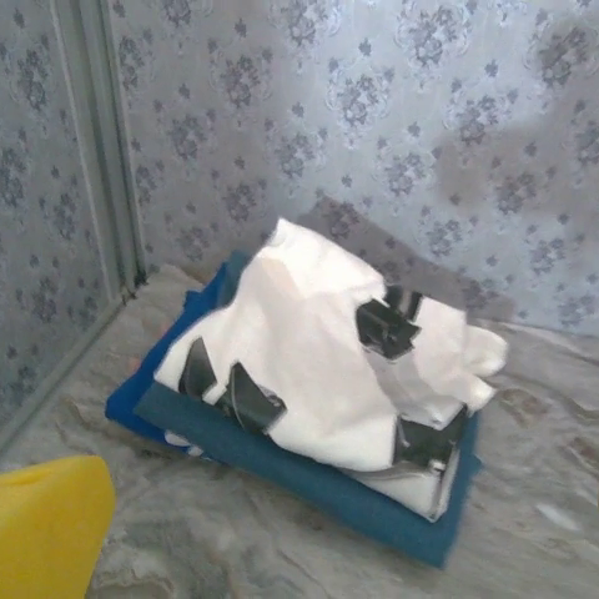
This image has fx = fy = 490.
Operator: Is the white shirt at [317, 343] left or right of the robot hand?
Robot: Left
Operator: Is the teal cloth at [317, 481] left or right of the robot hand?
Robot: Left
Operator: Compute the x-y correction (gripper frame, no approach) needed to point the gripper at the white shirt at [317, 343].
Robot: Left: 2.8 centimetres, down: 12.3 centimetres
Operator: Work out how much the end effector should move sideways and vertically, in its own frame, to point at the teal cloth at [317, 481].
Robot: Left: 2.4 centimetres, down: 17.9 centimetres
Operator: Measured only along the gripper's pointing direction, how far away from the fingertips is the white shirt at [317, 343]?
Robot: ~26.1 centimetres
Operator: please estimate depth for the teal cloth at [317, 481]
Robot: ~32.8 centimetres
